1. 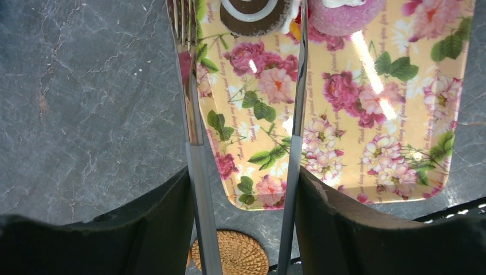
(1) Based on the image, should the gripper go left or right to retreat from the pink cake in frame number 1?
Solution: Left.
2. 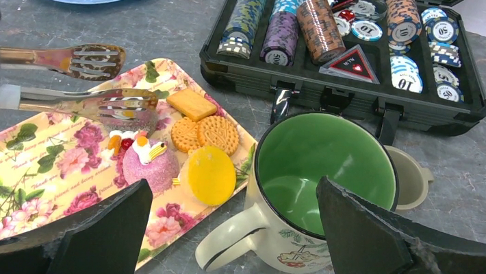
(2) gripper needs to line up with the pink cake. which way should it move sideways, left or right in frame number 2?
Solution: Left.
